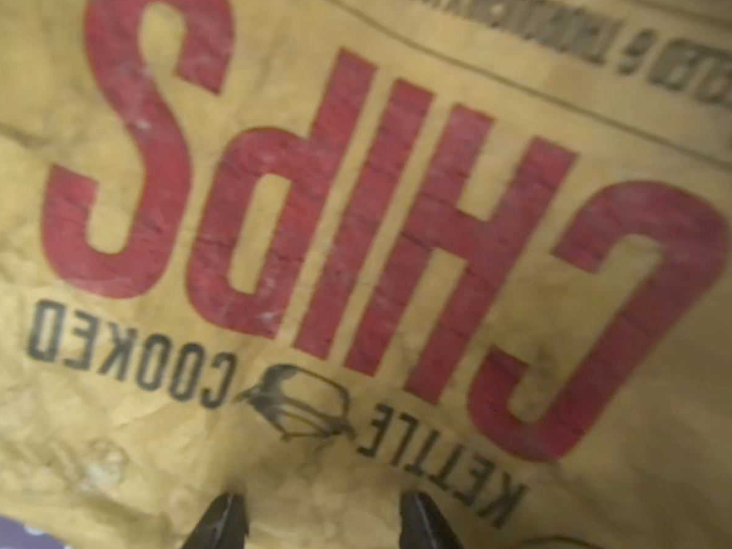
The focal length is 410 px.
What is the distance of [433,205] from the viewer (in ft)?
0.245

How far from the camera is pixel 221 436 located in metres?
0.083

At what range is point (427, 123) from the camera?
0.072m

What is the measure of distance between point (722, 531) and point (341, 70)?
0.101 meters

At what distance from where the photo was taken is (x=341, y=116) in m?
0.071

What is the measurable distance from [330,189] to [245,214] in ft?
0.053

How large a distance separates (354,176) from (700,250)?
0.058 m

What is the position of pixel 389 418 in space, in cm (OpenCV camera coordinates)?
(0.4, 2.7, 8.4)

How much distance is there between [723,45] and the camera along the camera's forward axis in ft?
0.222

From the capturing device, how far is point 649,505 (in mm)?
82

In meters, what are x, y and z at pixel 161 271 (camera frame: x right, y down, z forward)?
(-0.038, 0.000, 0.073)

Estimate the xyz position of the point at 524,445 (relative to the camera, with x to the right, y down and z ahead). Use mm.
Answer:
(30, 31, 84)

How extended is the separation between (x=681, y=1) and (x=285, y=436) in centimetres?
9.5

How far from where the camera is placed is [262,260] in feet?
0.247

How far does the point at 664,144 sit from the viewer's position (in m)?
0.071

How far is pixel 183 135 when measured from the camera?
0.225ft

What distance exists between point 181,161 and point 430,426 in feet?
0.220

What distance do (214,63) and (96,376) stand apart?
0.199 ft
